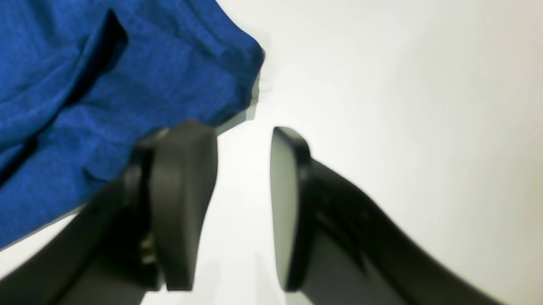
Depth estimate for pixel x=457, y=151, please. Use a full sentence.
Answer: Seen from the camera, pixel x=457, y=151 lies at a depth of 17.3 centimeters.
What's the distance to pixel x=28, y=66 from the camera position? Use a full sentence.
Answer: Looking through the camera, pixel x=28, y=66 is about 25.8 centimeters away.
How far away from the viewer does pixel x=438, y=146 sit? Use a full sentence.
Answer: From the viewpoint of this photo, pixel x=438, y=146 is 17.5 centimeters away.
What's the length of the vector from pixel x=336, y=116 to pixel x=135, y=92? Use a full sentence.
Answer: The distance of pixel x=336, y=116 from pixel x=135, y=92 is about 11.6 centimeters.
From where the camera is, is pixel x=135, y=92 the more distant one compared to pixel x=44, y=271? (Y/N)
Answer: Y
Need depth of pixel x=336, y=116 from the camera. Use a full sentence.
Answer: In camera coordinates, pixel x=336, y=116 has a depth of 19.1 centimeters.
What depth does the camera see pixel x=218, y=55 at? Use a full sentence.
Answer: The estimated depth of pixel x=218, y=55 from the camera is 21.4 centimeters.
